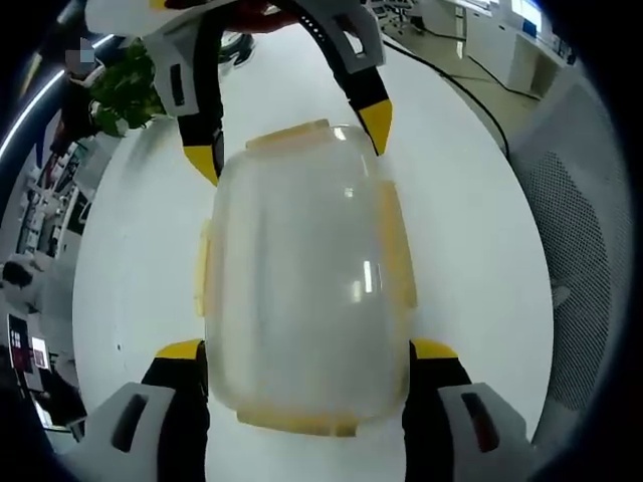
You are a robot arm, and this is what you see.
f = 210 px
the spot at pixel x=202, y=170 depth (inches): 4.8
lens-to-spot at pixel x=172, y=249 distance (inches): 9.4
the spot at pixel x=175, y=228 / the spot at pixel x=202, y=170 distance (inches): 7.0
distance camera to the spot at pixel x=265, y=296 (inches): 5.3
